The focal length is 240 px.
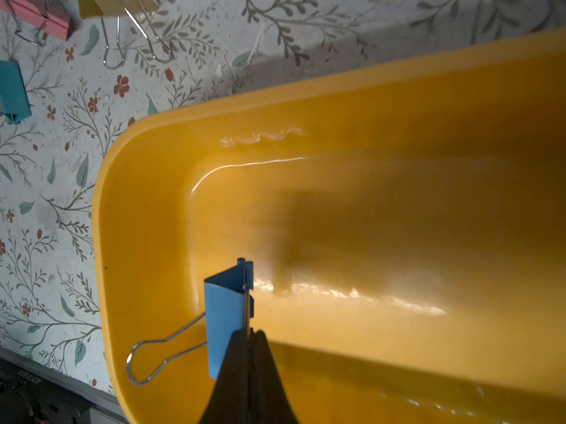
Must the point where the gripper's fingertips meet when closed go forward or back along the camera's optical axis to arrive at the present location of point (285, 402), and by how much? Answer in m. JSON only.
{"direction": "back", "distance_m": 0.033}

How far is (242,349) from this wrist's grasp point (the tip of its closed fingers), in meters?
0.017

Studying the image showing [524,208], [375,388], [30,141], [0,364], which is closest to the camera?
[524,208]

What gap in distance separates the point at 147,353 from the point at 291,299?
9.2cm

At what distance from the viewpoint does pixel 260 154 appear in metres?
0.146

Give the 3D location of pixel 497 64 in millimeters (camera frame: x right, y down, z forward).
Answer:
(56, -36, 71)

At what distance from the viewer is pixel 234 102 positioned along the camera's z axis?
0.087 m

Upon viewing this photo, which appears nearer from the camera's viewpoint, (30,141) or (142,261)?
(142,261)

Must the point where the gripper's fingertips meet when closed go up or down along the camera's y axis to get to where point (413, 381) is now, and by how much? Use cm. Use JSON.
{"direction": "down", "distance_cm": 4.0}

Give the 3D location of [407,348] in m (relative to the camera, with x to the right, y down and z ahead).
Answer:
(0.068, 0.071, 0.146)

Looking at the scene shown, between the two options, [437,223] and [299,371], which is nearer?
[437,223]

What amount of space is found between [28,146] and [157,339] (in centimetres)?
24.1

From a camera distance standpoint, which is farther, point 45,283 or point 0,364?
point 0,364

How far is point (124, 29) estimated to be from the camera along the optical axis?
17.0 cm

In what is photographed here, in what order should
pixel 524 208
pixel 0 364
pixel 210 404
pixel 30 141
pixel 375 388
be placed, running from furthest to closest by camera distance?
1. pixel 0 364
2. pixel 30 141
3. pixel 375 388
4. pixel 524 208
5. pixel 210 404

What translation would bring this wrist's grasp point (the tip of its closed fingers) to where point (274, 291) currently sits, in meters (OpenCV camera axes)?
(0.006, 0.000, 0.063)

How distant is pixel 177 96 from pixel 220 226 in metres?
0.095

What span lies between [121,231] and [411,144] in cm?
15.9

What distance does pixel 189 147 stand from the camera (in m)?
0.123

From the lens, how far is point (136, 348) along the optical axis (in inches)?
4.96

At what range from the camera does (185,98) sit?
0.164 metres

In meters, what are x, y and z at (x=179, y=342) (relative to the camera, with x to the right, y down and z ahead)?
(-0.071, 0.083, 0.154)

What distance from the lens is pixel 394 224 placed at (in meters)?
0.139

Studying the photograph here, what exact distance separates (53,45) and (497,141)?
335 millimetres

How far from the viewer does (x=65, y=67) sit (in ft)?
0.618

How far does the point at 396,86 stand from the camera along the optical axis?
78 mm

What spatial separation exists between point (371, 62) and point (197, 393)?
210 mm
